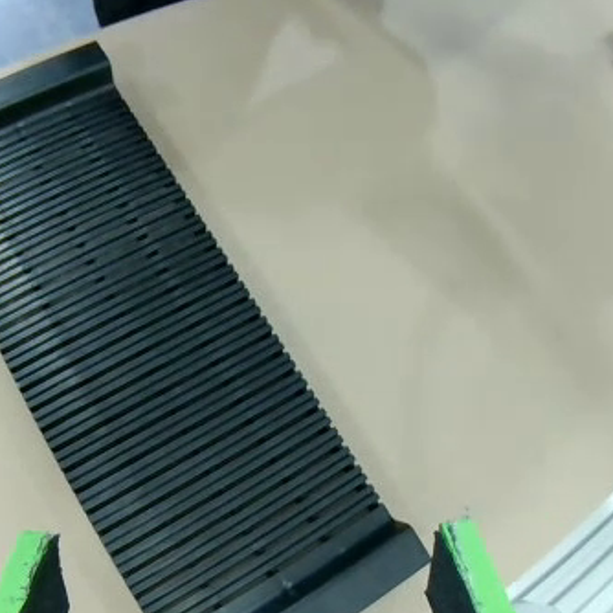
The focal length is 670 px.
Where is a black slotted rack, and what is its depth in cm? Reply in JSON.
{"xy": [241, 522], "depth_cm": 43.2}
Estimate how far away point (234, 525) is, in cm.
43.1
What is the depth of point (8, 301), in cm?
45.5
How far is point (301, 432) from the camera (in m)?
0.458
